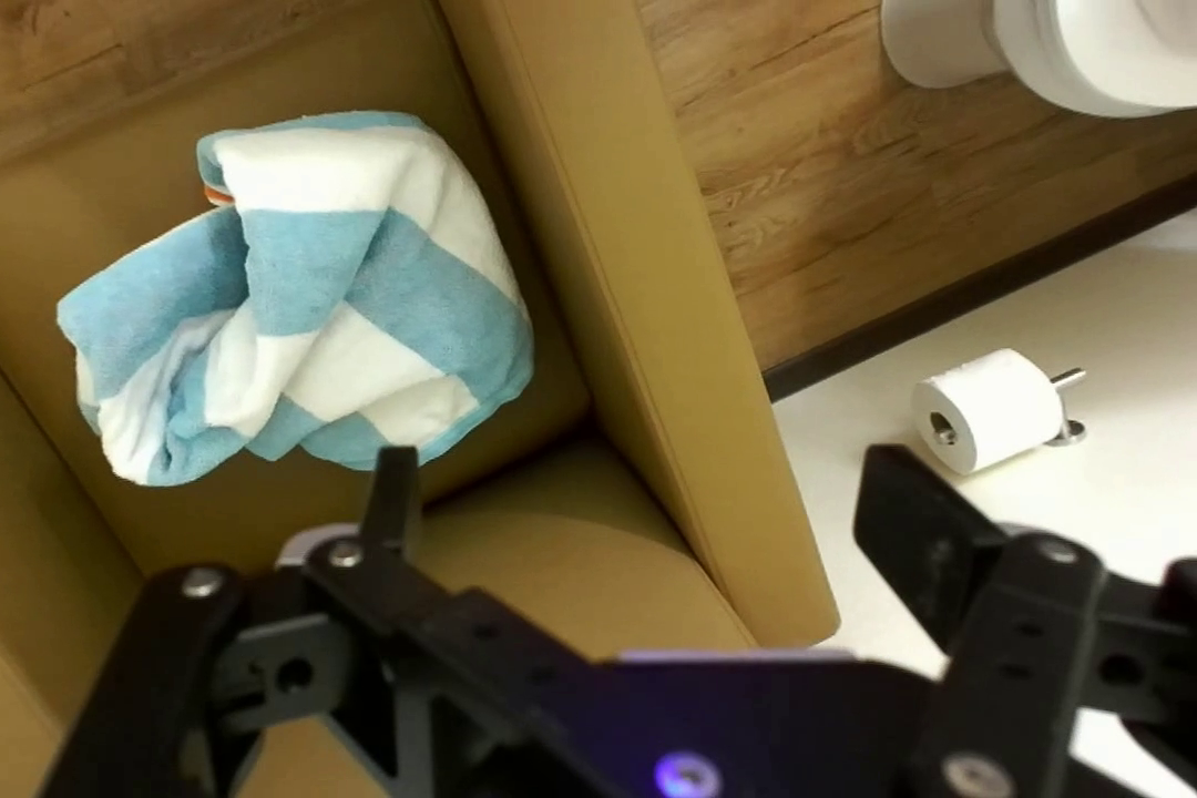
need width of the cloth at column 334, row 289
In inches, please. About 15.3 in.
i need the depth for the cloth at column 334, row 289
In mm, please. About 660 mm.
